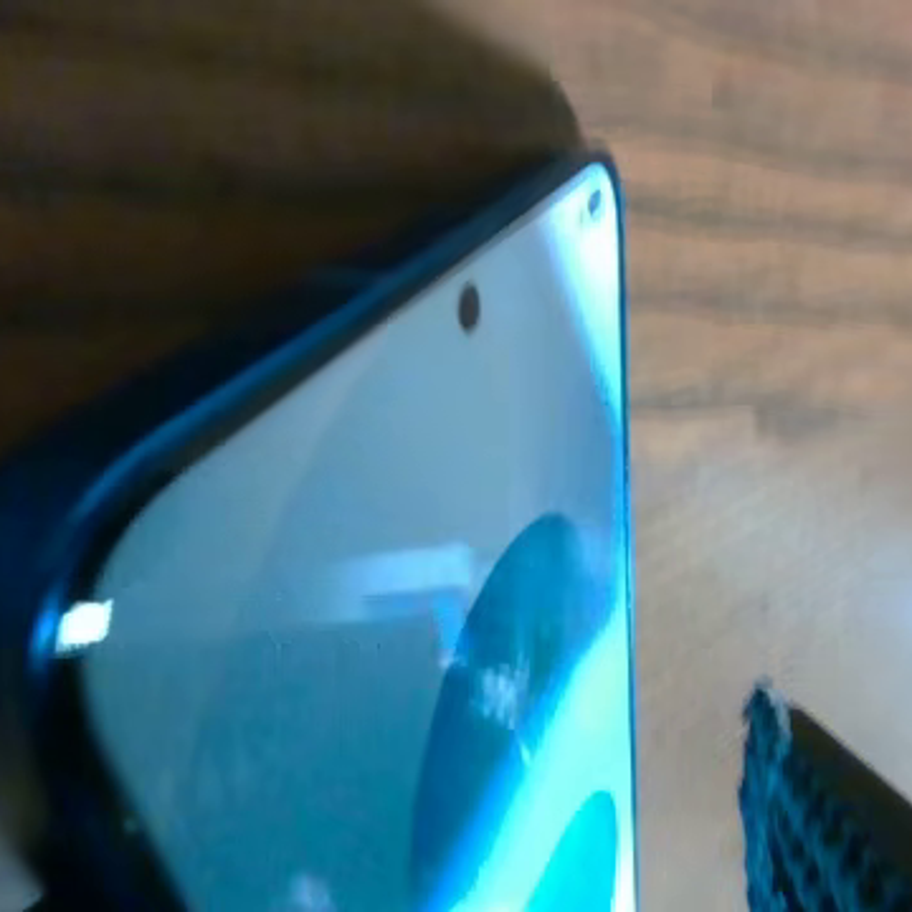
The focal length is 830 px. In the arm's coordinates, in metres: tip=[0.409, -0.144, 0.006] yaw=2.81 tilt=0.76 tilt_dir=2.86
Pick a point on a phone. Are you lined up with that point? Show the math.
Phone: at (277, 594)
Spot straight below the gripper: (536, 738)
Gap right in the image ≈ -0.029 m
Gap up in the image ≈ 0.035 m
Image right, in the arm's axes = (cos(yaw), sin(yaw)) = (cos(2.81), sin(2.81)) = (-0.946, 0.326)
Image up, in the arm's axes = (-sin(yaw), cos(yaw)) = (-0.326, -0.946)
Move = gap right × image right + gap up × image up = -0.029 × (-0.946, 0.326) + 0.035 × (-0.326, -0.946) = (0.016, -0.043) m
Target = tip + move = (0.409, -0.144) + (0.016, -0.043) = (0.425, -0.187) m
Distance to move = √(0.016² + (-0.043)²) = 0.046 m
Lined up (within 0.02 m)? 0.046 ≥ 0.02, so no
